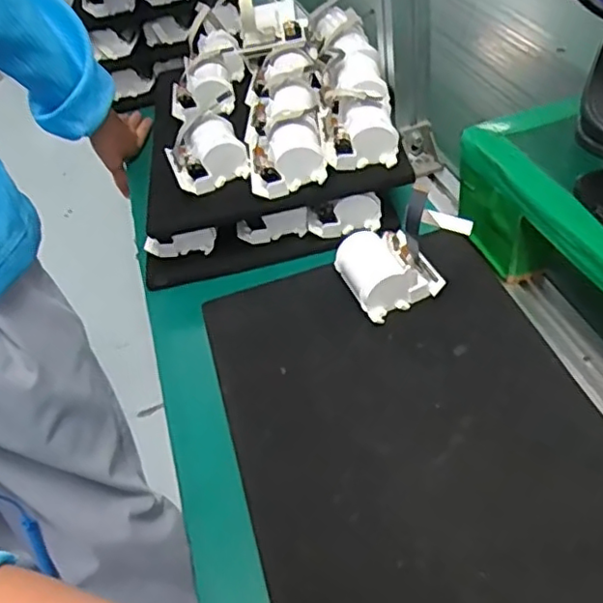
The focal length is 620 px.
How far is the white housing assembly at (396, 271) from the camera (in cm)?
53.4
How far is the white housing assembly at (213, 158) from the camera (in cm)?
60.2
